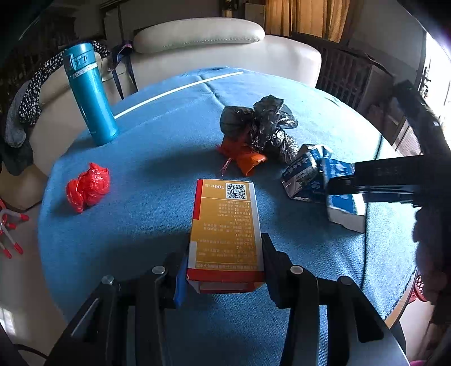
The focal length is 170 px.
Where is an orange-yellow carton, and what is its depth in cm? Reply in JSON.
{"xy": [227, 231], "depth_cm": 10.9}
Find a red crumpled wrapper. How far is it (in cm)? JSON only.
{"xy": [87, 187], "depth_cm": 17.2}
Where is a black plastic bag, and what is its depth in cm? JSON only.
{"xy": [258, 124], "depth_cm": 19.3}
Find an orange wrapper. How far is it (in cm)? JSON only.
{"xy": [244, 157], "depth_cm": 21.9}
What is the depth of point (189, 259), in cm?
9.4
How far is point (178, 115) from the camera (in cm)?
33.7
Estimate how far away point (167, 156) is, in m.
0.255
